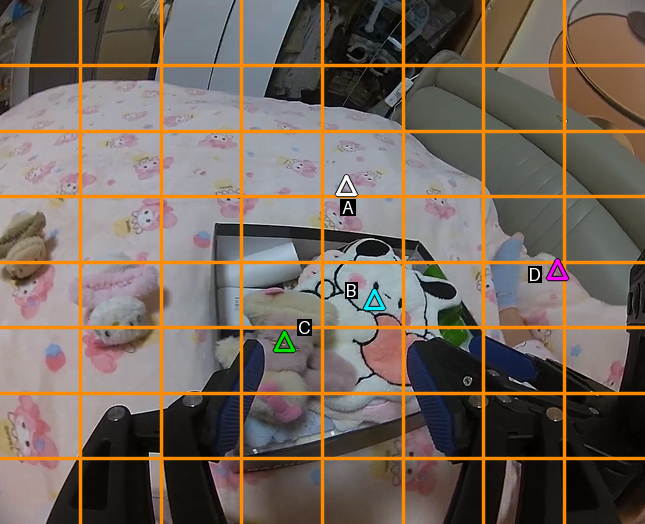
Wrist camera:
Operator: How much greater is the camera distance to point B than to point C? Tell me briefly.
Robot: It's 7.2 cm deeper.
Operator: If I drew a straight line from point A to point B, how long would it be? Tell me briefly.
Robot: That's roughly 38.7 cm.
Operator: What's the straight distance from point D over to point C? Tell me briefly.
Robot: Estimated: 55.5 cm.
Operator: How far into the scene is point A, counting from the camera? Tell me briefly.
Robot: Depth: 59.6 cm.
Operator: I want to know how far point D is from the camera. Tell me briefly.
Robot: Somewhere near 42.1 cm.
